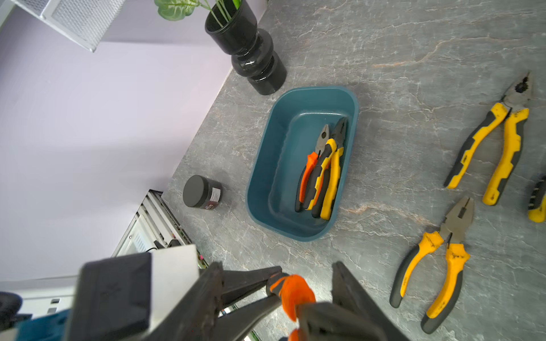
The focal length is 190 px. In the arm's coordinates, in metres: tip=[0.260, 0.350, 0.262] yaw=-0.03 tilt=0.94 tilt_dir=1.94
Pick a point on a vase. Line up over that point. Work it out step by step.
Vase: pixel (253, 58)
Going straight down, the gripper lands at: (350, 256)
Gap right in the picture ≈ -0.128 m
Gap up in the picture ≈ 0.347 m
Picture right, in the arm's axes = (cos(yaw), sin(yaw)) = (cos(-0.03), sin(-0.03)) = (1.000, -0.030)
Picture up, in the arm's axes = (-sin(yaw), cos(yaw)) = (0.030, 1.000)
Move = gap right × picture right + gap up × picture up = -0.128 × (1.000, -0.030) + 0.347 × (0.030, 1.000) = (-0.118, 0.351) m
New position = tip + move = (0.260, 0.350) + (-0.118, 0.351) = (0.142, 0.701) m
Length of the move = √((-0.118)² + 0.351²) = 0.370 m
Lined up already (within 0.02 m)? 0.370 ≥ 0.02, so no
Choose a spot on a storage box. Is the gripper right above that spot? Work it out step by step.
Storage box: pixel (259, 182)
Going straight down, the gripper lands at: (350, 256)
Gap right in the picture ≈ -0.141 m
Gap up in the picture ≈ 0.118 m
Picture right, in the arm's axes = (cos(yaw), sin(yaw)) = (cos(-0.03), sin(-0.03)) = (1.000, -0.030)
Picture up, in the arm's axes = (-sin(yaw), cos(yaw)) = (0.030, 1.000)
Move = gap right × picture right + gap up × picture up = -0.141 × (1.000, -0.030) + 0.118 × (0.030, 1.000) = (-0.137, 0.122) m
New position = tip + move = (0.260, 0.350) + (-0.137, 0.122) = (0.123, 0.472) m
Length of the move = √((-0.137)² + 0.122²) = 0.183 m
Lined up (within 0.02 m)? 0.183 ≥ 0.02, so no
